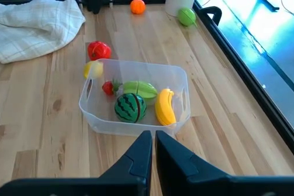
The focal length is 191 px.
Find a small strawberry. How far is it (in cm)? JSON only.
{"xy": [108, 87], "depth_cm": 43.6}
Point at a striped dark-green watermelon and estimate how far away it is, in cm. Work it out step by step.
Position in the image: (130, 108)
Endpoints: (114, 108), (146, 108)
Apparent size = 146 − 114 = 32 px
Physical size ≈ 6.5 cm
Depth = focal length × physical size ÷ apparent size = 191 × 6.5 ÷ 32 = 38.8 cm
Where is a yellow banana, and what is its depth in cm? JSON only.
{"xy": [165, 106], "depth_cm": 39.0}
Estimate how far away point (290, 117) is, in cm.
178.8
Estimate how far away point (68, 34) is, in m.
0.556
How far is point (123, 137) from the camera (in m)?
0.388
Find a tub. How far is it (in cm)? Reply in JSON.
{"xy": [184, 79], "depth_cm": 41.0}
